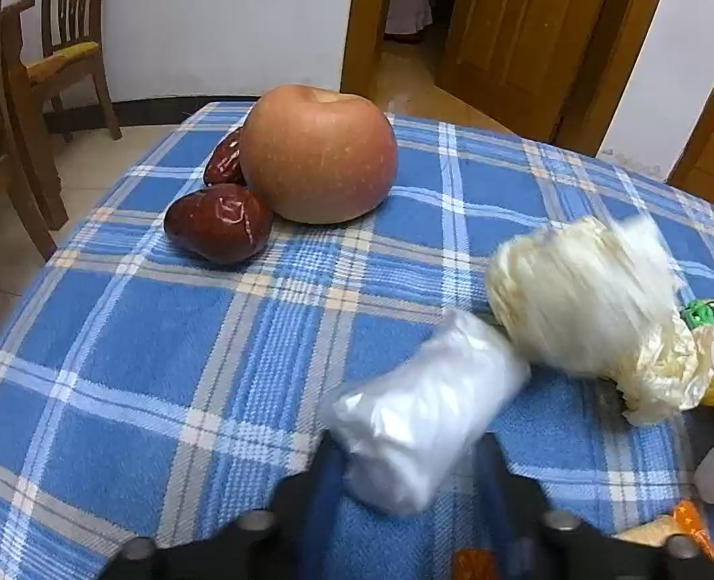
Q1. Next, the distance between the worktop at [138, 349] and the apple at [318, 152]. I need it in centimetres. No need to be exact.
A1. 11

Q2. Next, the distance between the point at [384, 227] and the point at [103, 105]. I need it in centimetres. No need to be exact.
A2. 171

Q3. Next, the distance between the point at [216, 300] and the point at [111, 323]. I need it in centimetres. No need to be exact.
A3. 5

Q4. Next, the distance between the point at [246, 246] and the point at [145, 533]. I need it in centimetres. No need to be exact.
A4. 12

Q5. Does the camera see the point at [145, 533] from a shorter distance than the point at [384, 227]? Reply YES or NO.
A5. YES

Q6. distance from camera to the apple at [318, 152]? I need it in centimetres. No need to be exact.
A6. 17

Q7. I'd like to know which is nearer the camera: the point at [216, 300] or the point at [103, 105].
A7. point at [216, 300]

